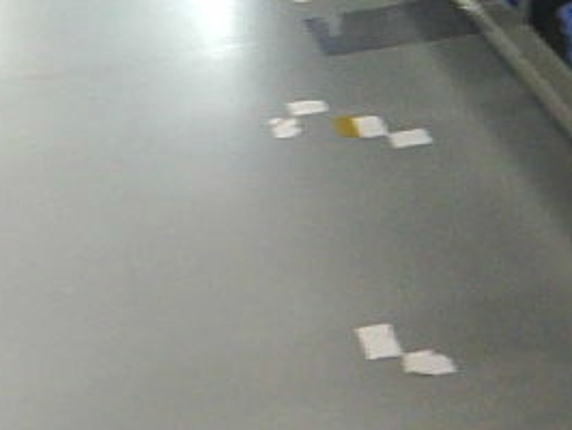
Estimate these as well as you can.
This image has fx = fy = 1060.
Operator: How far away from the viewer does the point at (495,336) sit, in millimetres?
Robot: Around 1531 millimetres.
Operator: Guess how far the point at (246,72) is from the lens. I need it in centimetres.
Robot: Close to 214.0 centimetres.
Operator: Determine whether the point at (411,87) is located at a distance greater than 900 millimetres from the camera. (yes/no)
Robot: Yes.
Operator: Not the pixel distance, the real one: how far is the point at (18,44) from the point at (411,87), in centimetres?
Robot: Straight line: 84.4 centimetres.
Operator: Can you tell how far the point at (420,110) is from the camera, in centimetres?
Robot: Its depth is about 200.2 centimetres.
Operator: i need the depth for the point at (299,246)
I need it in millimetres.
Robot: Looks like 1701 millimetres.
